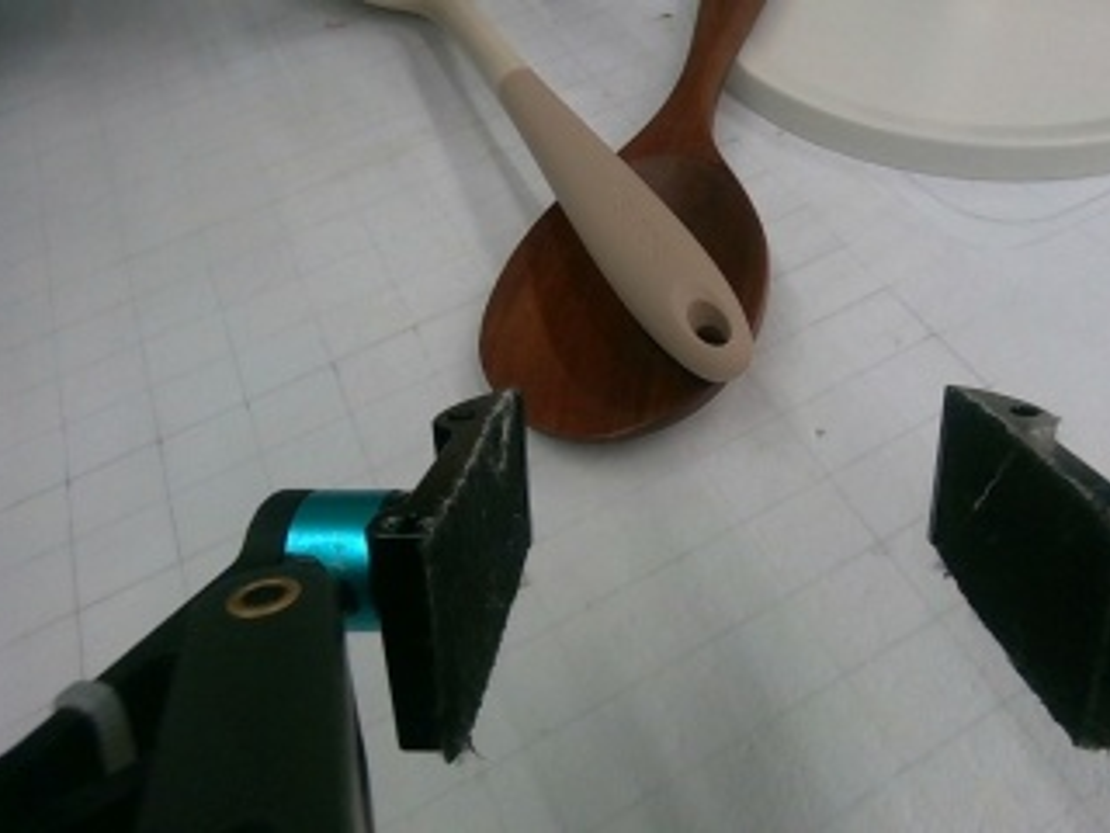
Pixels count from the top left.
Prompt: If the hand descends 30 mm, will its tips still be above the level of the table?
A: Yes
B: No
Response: A

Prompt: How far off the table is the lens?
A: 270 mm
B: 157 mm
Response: B

